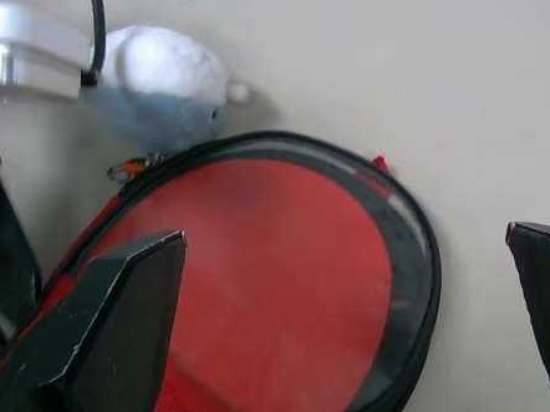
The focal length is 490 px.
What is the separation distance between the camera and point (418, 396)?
221 millimetres

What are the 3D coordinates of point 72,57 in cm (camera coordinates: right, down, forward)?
(-7.9, -5.8, 19.2)

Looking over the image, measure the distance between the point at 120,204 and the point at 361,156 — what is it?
0.455 ft

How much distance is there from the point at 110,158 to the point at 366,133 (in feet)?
0.522

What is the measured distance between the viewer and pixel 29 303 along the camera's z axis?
0.237 m

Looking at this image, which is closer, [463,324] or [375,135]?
[463,324]

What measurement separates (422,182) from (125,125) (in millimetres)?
171

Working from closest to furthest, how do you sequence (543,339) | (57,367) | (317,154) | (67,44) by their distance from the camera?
(57,367) < (543,339) < (67,44) < (317,154)

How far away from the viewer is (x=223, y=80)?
291mm

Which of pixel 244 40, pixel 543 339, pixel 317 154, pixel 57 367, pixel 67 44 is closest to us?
pixel 57 367

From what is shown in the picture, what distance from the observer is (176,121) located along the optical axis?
10.67 inches

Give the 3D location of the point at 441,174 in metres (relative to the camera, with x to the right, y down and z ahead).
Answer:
(0.097, -0.018, 0.283)

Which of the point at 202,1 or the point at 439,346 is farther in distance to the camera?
the point at 202,1

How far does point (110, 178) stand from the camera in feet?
0.968

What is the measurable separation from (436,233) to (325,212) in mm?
60

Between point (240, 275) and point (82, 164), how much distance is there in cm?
13.0

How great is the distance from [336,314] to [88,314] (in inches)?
7.11

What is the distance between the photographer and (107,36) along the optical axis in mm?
279

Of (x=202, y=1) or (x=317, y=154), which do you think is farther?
(x=202, y=1)

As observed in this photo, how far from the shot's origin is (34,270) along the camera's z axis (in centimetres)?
23.8

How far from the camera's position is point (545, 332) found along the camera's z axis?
0.289ft

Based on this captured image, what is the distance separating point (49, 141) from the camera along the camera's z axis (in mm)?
315

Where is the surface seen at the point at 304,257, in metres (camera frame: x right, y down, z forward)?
(0.015, 0.026, 0.251)
